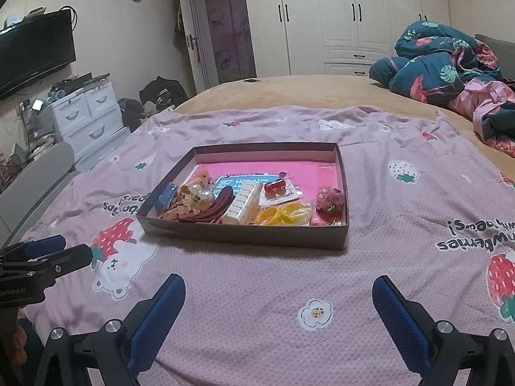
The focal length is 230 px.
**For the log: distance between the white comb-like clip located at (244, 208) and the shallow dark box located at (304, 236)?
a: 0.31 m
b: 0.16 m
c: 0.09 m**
c: 0.09 m

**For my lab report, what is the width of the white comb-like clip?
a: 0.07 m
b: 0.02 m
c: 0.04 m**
c: 0.04 m

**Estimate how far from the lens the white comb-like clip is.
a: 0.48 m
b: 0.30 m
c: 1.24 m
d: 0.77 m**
b: 0.30 m

